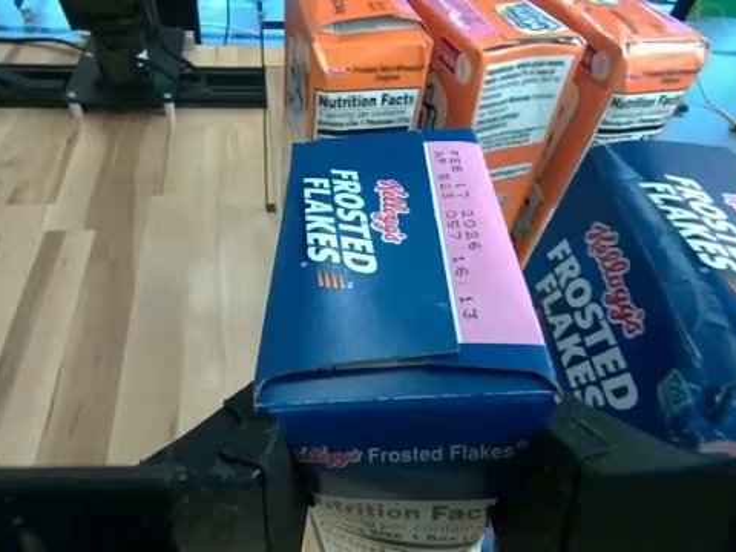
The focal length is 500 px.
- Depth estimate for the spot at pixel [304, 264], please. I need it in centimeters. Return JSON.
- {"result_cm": 8.3}
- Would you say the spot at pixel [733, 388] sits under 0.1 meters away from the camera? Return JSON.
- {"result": true}
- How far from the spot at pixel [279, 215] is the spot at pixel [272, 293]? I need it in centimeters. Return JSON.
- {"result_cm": 42.8}
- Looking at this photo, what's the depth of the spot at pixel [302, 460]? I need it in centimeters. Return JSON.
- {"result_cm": 7.6}
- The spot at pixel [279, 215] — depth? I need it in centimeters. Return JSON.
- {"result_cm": 49.7}
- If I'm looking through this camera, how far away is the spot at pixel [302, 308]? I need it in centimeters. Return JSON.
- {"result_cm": 7.7}
